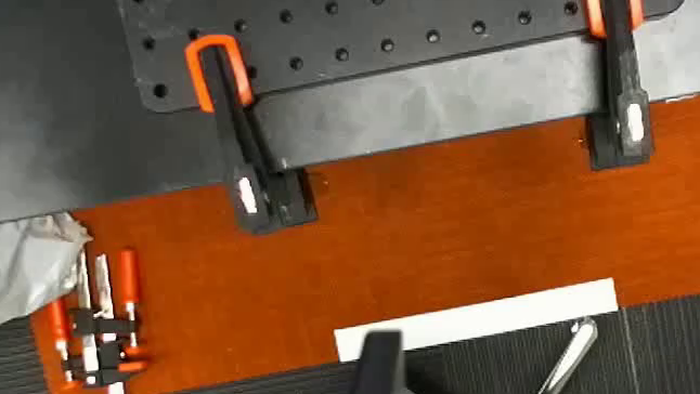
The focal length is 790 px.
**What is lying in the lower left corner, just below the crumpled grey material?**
Those are bar clamps with red handles.

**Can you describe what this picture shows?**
A dark perforated plate is clamped onto a black surface beside a reddish-brown wooden surface, with more clamps at the lower left and a white strip near the bottom.

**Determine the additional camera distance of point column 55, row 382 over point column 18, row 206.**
68.6 cm

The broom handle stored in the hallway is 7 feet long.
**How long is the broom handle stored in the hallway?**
The broom handle is 7 feet long.

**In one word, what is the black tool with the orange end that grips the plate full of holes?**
Clamp

